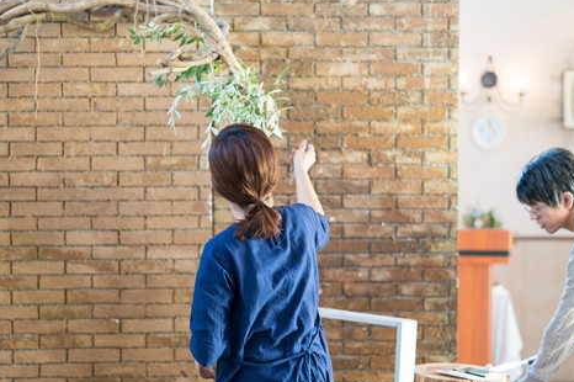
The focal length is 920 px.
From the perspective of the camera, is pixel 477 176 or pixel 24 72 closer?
pixel 24 72

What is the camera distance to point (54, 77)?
4496 mm

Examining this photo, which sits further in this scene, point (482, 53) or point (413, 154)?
point (482, 53)

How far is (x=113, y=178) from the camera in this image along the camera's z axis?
14.8 ft

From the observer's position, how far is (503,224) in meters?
7.48

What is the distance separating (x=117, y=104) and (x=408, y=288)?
170 cm

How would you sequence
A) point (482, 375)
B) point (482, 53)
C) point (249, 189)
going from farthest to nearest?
1. point (482, 53)
2. point (482, 375)
3. point (249, 189)

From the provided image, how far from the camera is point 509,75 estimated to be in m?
7.63

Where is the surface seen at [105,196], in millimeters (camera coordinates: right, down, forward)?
(-892, 27, 4524)

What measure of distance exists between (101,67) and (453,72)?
174 cm

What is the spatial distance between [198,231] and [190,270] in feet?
0.65

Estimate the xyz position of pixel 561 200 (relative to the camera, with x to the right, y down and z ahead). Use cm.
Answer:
(92, 3, 310)

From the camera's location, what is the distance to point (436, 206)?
4.59 m

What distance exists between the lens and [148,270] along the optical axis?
4.54m

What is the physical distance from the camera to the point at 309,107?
14.9 ft

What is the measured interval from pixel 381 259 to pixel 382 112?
728 mm

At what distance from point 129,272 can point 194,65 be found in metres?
1.38

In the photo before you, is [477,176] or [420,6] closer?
[420,6]

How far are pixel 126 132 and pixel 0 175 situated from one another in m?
0.65

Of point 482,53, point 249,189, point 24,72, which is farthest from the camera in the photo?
point 482,53

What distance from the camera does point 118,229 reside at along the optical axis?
4536 mm

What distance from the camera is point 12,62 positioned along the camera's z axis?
4.47 meters

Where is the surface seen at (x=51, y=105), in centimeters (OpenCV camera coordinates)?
(-115, -42, 450)
